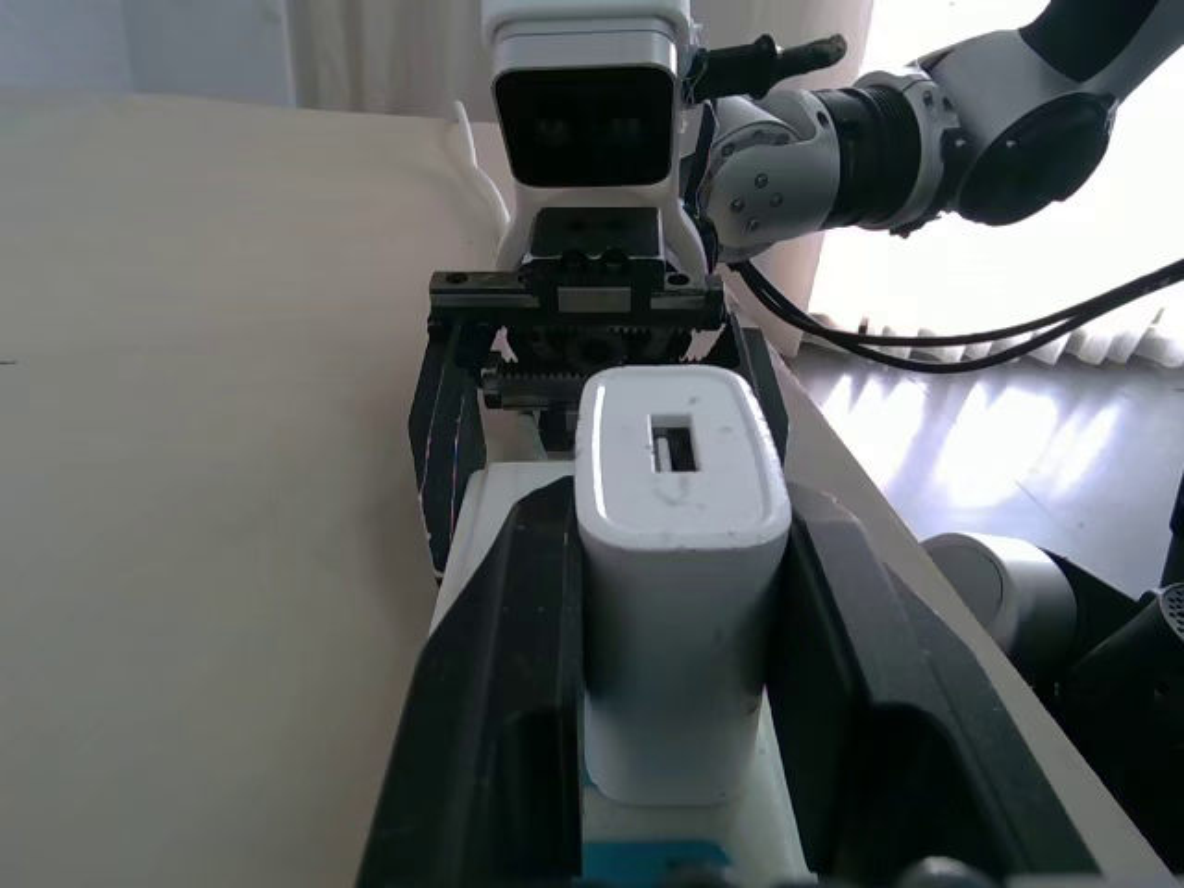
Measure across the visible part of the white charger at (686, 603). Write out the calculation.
True span ≈ 5.7 cm
Opposite edges: (677, 367), (694, 805)
Apparent span = √((694 − 677)² + (805 − 367)²) = 438 px
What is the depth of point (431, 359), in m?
0.183
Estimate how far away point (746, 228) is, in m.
0.288
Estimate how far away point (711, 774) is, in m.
0.089
